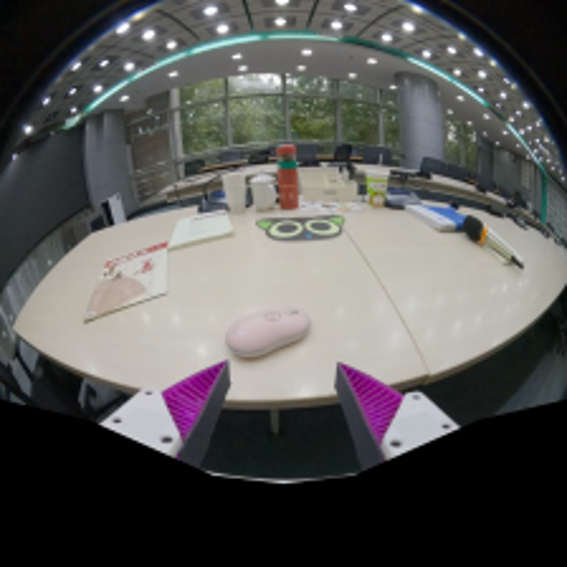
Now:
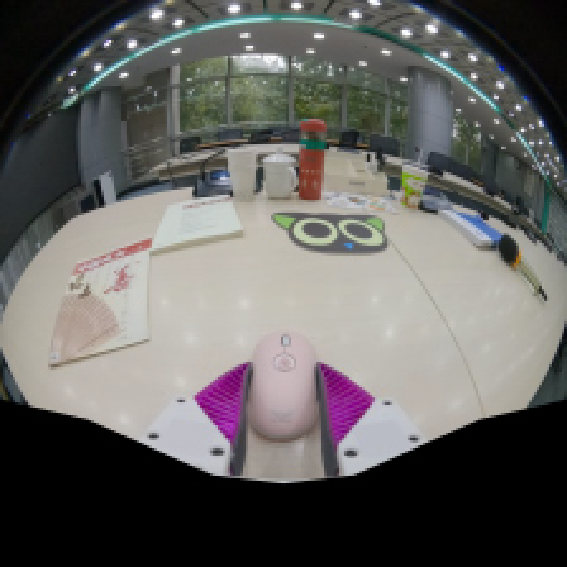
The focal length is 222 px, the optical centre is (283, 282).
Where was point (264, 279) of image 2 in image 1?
[244, 258]
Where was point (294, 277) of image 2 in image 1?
[264, 256]
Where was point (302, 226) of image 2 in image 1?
[277, 226]
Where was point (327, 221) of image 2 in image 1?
[297, 222]
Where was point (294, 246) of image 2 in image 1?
[269, 240]
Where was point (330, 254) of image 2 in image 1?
[294, 243]
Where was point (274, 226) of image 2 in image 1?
[256, 228]
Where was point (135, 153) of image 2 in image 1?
[142, 176]
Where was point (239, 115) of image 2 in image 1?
[240, 135]
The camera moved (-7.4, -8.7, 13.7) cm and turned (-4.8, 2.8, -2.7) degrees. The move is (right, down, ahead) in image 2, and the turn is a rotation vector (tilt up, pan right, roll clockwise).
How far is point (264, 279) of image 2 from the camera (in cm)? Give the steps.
Match in image 1: (244, 258)
Lens distortion: small
With the camera's turn undone = (244, 258) rotated by (4.8, -2.8, 2.7) degrees = (234, 237)
Disparity in y = 237 − 279 = -42 px
Pixels from centre = 237 − 282 = -45 px
Depth = (focal length × move down − pixels from centre × move ahead) ÷ disparity = (222 × (-8.7) − (-45) × 13.7) ÷ (-42) = (-1931.4 − (-616.5)) ÷ (-42) = -1314.9 ÷ (-42) = 31.3 cm
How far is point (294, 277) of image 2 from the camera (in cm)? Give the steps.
Match in image 1: (264, 256)
Lens distortion: small
With the camera's turn undone = (264, 256) rotated by (4.8, -2.8, 2.7) degrees = (254, 236)
Disparity in y = 236 − 277 = -41 px
Pixels from centre = 236 − 282 = -46 px
Depth = (focal length × move down − pixels from centre × move ahead) ÷ disparity = (222 × (-8.7) − (-46) × 13.7) ÷ (-41) = (-1931.4 − (-630.2)) ÷ (-41) = -1301.2 ÷ (-41) = 31.7 cm
